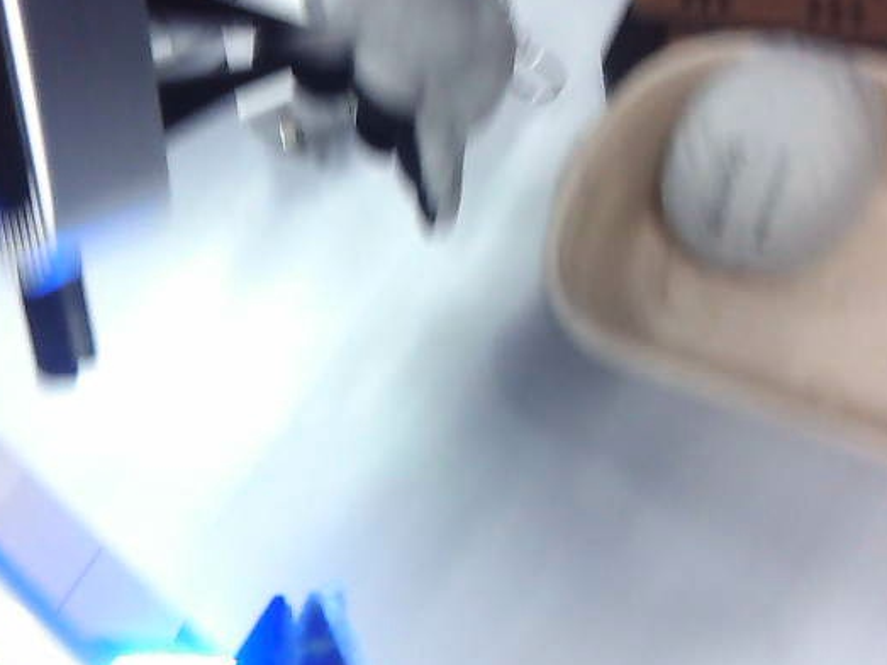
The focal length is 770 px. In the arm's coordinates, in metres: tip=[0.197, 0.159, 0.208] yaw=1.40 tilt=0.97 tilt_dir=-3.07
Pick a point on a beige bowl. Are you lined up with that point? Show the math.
Beige bowl: pixel (803, 343)
Where the gripper would land if it went straight down: (529, 612)
Gap right in the image ≈ 0.096 m
Gap up in the image ≈ 0.084 m
Image right, in the arm's axes = (cos(yaw), sin(yaw)) = (cos(1.40), sin(1.40)) = (0.170, 0.985)
Image up, in the arm's axes = (-sin(yaw), cos(yaw)) = (-0.985, 0.170)
Move = gap right × image right + gap up × image up = 0.096 × (0.170, 0.985) + 0.084 × (-0.985, 0.170) = (-0.066, 0.109) m
Target = tip + move = (0.197, 0.159) + (-0.066, 0.109) = (0.131, 0.268) m
Length of the move = √((-0.066)² + 0.109²) = 0.127 m
Lined up (within 0.02 m)? 0.127 ≥ 0.02, so no
